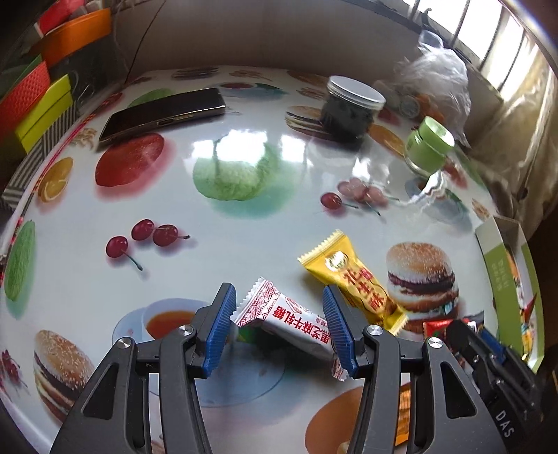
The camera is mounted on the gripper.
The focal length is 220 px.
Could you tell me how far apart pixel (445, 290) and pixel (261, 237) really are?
About 171 millimeters.
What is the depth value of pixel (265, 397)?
Depth: 97 millimeters.
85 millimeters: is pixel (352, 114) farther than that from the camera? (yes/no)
Yes
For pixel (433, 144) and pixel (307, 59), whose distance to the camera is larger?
Pixel (307, 59) sits farther back.
